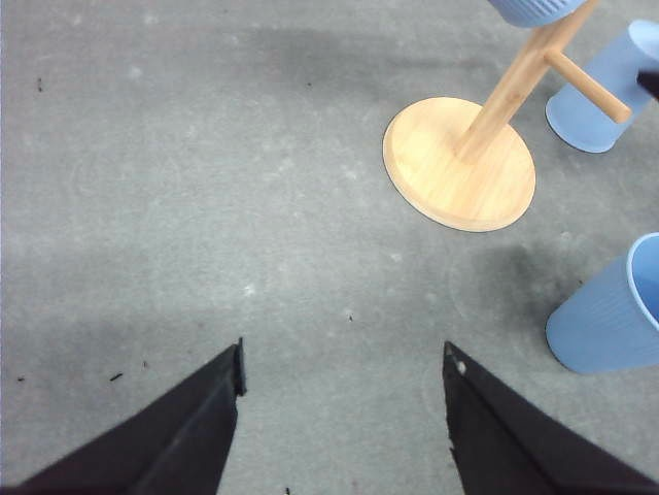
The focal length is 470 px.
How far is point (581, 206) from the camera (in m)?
0.47
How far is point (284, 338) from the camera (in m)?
0.34
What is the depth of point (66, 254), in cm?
33.7
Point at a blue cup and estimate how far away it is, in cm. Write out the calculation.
Position in the image: (575, 119)
Edge pixels: (591, 62), (638, 112)
Size in the image = sqrt((638 - 591)**2 + (112 - 62)**2) = 69 px
Actual size ~ 6.9 cm
Depth = focal length * actual size / size in the image = 470 * 6.9 / 69 = 47.0 cm
